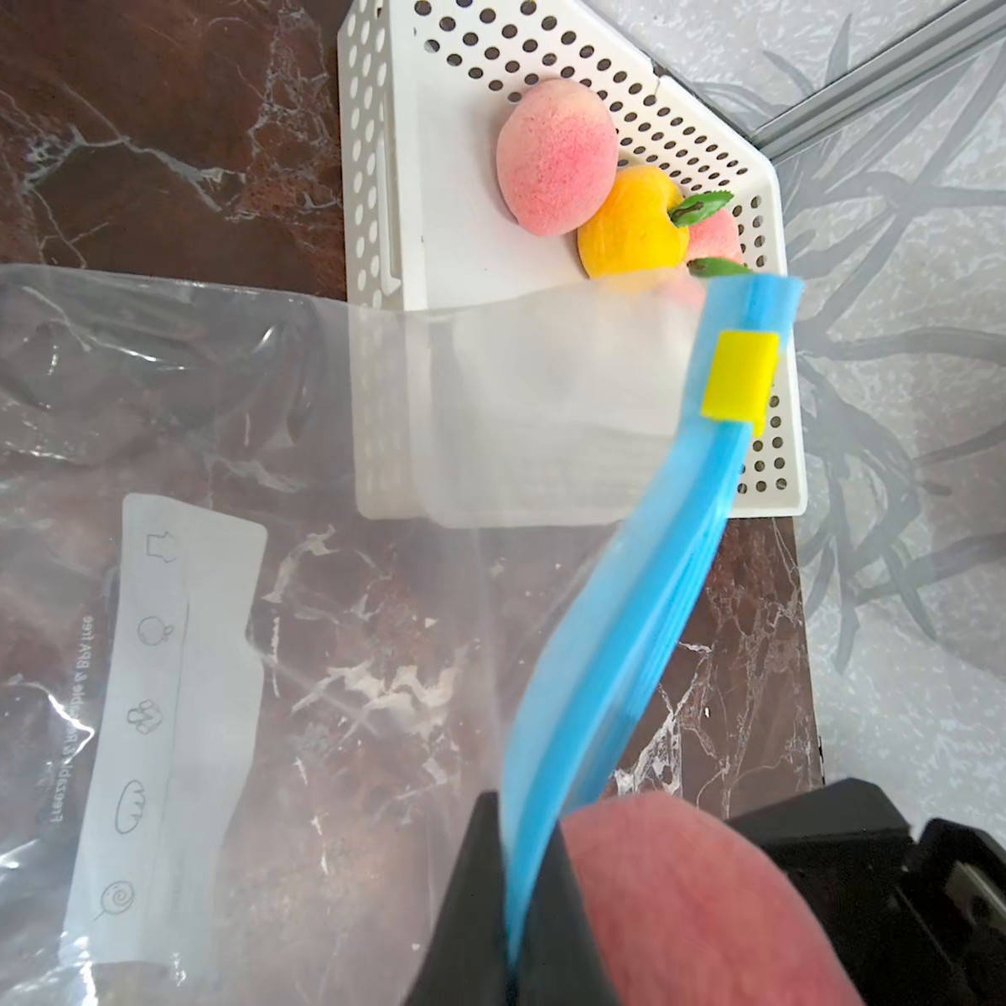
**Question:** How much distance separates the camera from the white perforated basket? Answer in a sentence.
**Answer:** The distance from the camera to the white perforated basket is 32 centimetres.

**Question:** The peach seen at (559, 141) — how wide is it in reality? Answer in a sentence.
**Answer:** The peach seen at (559, 141) measures 7 centimetres across.

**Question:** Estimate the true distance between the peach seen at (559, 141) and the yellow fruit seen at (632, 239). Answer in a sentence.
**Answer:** The straight-line distance between the peach seen at (559, 141) and the yellow fruit seen at (632, 239) is 8 centimetres.

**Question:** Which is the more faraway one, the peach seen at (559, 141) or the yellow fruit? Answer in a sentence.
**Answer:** Between the peach seen at (559, 141) and the yellow fruit, the greater distance from the camera belongs to the yellow fruit.

